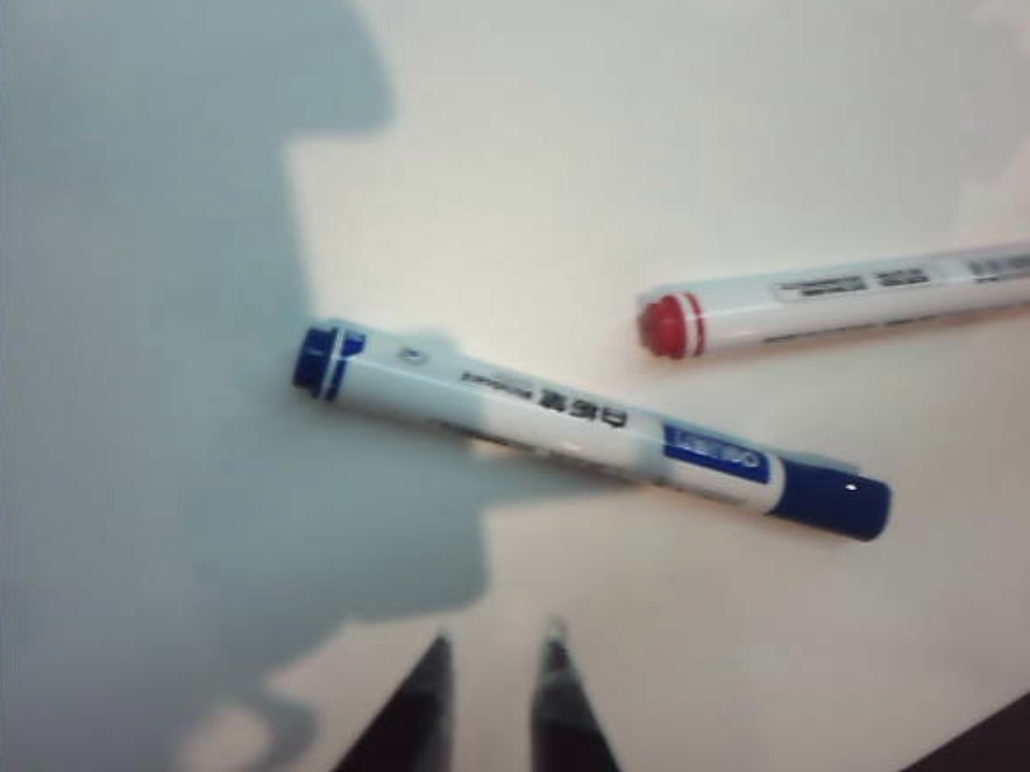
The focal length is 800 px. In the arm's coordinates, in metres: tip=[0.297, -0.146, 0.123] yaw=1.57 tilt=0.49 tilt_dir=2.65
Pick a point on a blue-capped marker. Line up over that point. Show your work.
Blue-capped marker: pixel (357, 368)
Spot straight below the gripper: (439, 482)
Offset right in the image ≈ -0.017 m
Offset up in the image ≈ 0.028 m
Image right, in the arm's axes = (cos(yaw), sin(yaw)) = (cos(1.57), sin(1.57)) = (0.001, 1.000)
Image up, in the arm's axes = (-sin(yaw), cos(yaw)) = (-1.000, 0.001)
Move = offset right · image right + offset up · image up = -0.017 · (0.001, 1.000) + 0.028 · (-1.000, 0.001) = (-0.028, -0.017) m
New position = tip + move = (0.297, -0.146) + (-0.028, -0.017) = (0.269, -0.163) m
Length of the move = √((-0.028)² + (-0.017)²) = 0.033 m
Lined up before moving (within 0.02 m)? 0.033 ≥ 0.02, so no
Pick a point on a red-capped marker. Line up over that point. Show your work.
Red-capped marker: pixel (697, 318)
Spot straight below the gripper: (439, 482)
Offset right in the image ≈ 0.056 m
Offset up in the image ≈ 0.038 m
Image right, in the arm's axes = (cos(yaw), sin(yaw)) = (cos(1.57), sin(1.57)) = (0.001, 1.000)
Image up, in the arm's axes = (-sin(yaw), cos(yaw)) = (-1.000, 0.001)
Move = offset right · image right + offset up · image up = 0.056 · (0.001, 1.000) + 0.038 · (-1.000, 0.001) = (-0.038, 0.056) m
New position = tip + move = (0.297, -0.146) + (-0.038, 0.056) = (0.259, -0.090) m
Length of the move = √((-0.038)² + 0.056²) = 0.068 m
Lined up before moving (within 0.02 m)? 0.068 ≥ 0.02, so no
